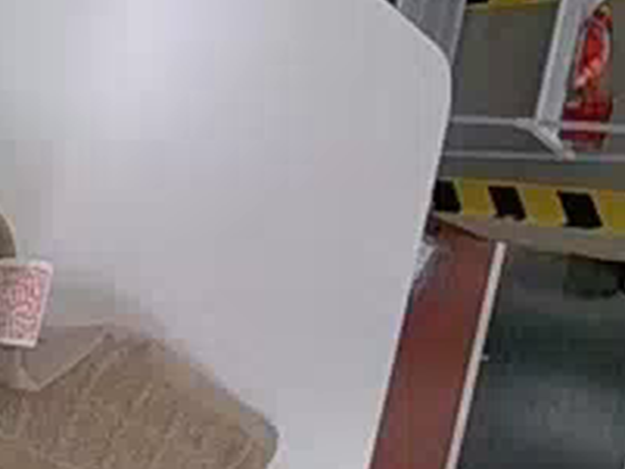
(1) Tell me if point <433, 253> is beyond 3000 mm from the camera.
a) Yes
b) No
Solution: b)
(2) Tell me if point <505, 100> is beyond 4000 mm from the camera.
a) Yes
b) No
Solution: b)
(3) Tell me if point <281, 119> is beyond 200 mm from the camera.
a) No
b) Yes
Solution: b)
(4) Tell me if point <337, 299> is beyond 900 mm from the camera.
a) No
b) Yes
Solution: a)
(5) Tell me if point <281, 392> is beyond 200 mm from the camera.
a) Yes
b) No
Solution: a)
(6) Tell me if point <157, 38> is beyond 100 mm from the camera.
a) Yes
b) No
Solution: a)
